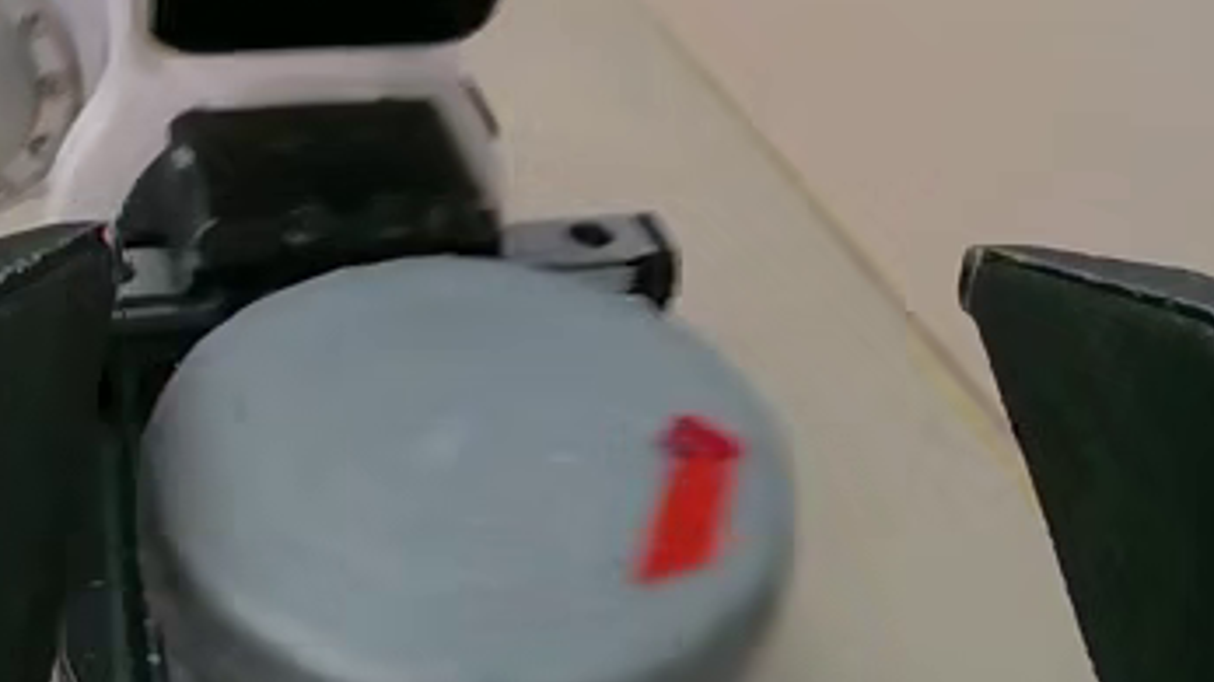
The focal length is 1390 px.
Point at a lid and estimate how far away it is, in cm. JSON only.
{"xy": [470, 508], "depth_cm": 9.4}
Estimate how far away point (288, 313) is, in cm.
11.7
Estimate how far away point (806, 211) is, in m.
0.518
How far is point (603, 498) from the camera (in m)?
0.096
